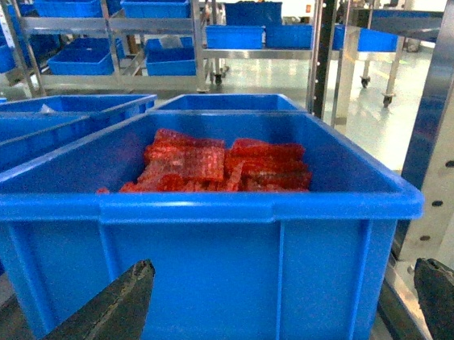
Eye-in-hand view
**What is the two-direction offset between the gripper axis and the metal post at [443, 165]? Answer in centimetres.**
The gripper should go 18.2 centimetres to the right and 6.6 centimetres down.

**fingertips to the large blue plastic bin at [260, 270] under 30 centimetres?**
Yep

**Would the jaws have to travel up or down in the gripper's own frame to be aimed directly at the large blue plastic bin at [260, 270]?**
It's down in the gripper's frame.

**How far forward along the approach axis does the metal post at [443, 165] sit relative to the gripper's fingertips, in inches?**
Still 9.1 inches.

